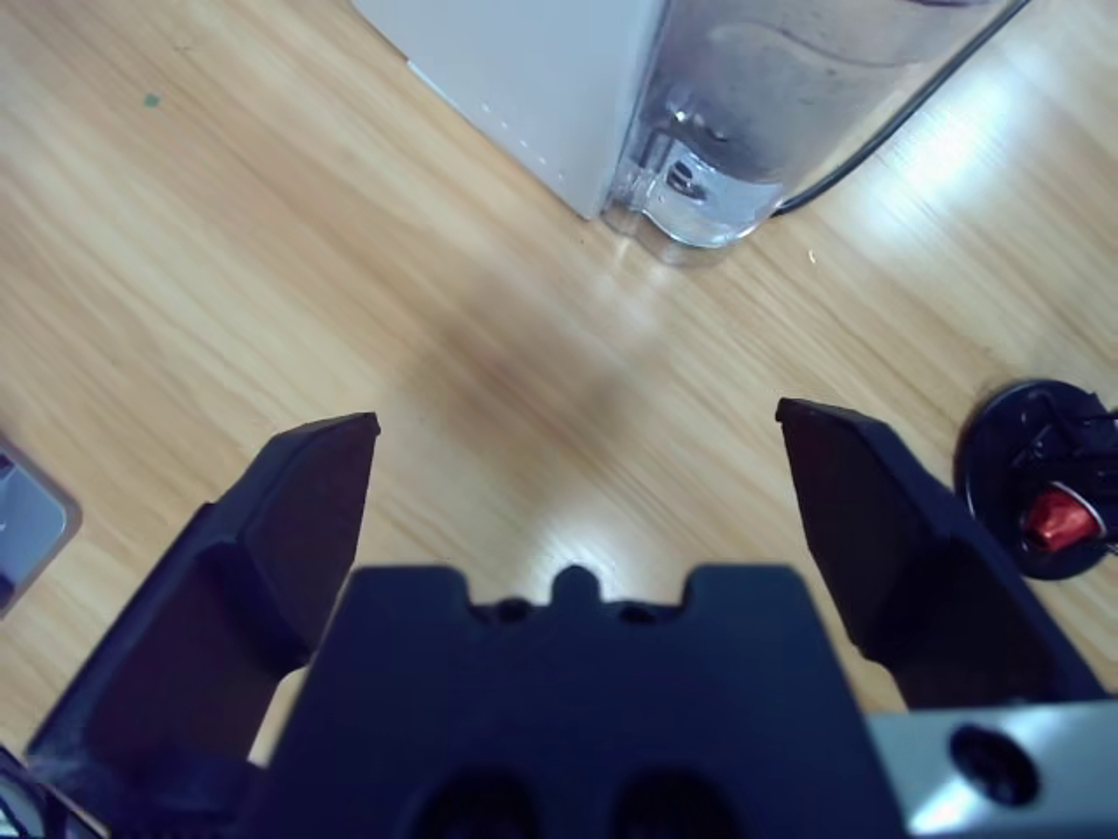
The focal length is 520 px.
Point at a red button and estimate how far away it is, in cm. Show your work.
Pixel: (1045, 506)
Edge pixels: (1050, 486), (1069, 546)
Size in the image = √((1069 − 1050)² + (546 − 486)²) = 63 px
Real size ≈ 3.0 cm
Depth = focal length × real size / size in the image = 520 × 3.0 / 63 = 24.8 cm
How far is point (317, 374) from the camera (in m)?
0.253
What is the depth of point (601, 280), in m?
0.271
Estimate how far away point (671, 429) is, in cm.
26.9
